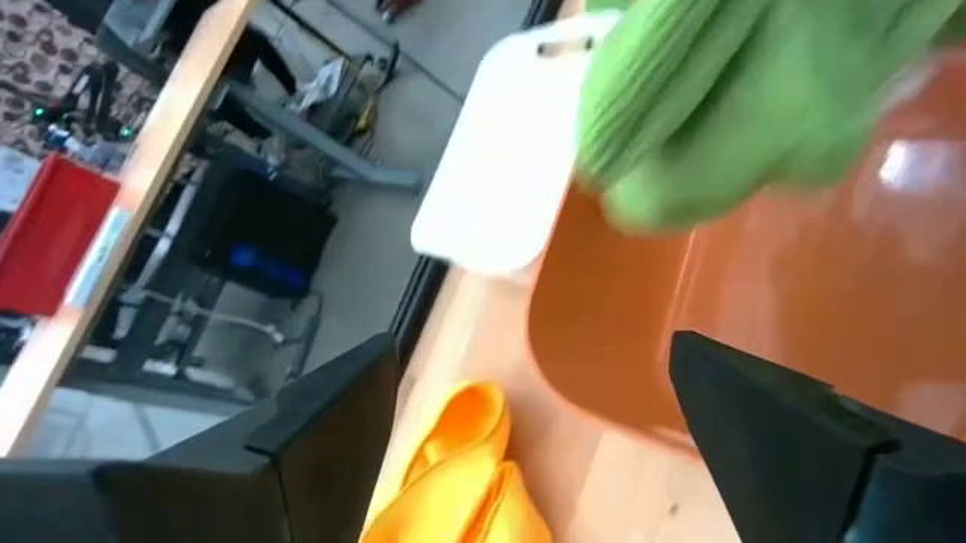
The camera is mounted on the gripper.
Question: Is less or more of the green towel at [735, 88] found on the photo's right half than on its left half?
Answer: more

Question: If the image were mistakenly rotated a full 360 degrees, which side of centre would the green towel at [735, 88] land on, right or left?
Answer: right

